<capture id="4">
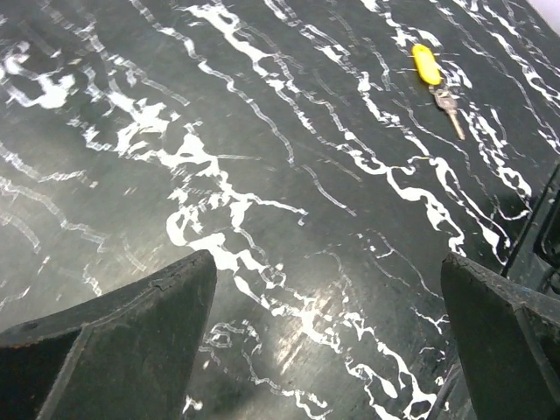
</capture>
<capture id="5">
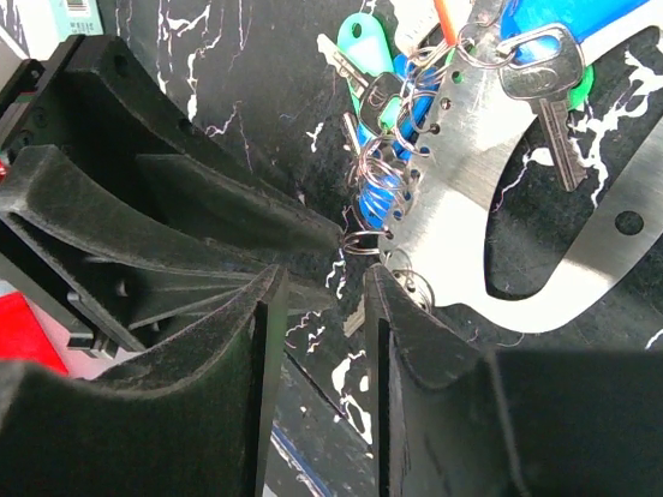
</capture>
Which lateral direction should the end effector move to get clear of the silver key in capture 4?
left
